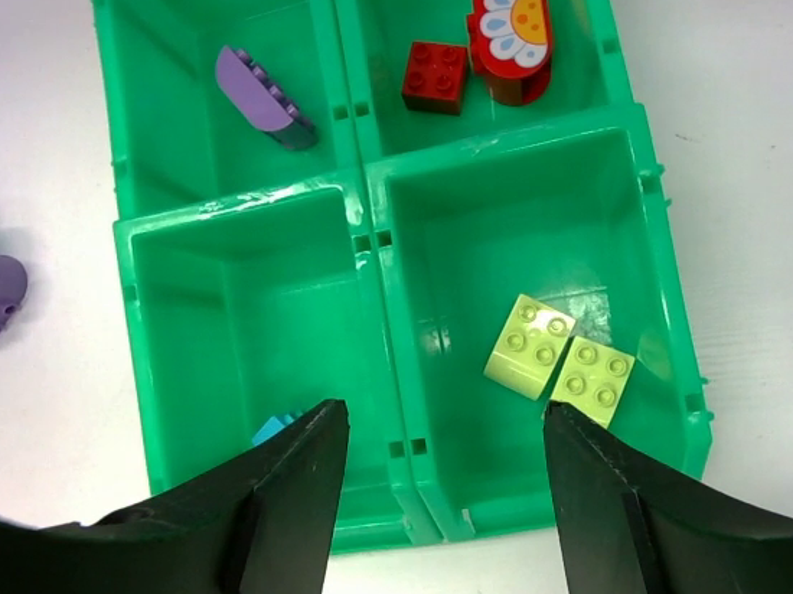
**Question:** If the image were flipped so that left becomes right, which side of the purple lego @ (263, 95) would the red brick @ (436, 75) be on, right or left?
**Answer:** left

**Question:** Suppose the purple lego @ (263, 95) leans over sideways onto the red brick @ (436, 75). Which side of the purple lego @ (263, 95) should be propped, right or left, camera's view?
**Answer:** right

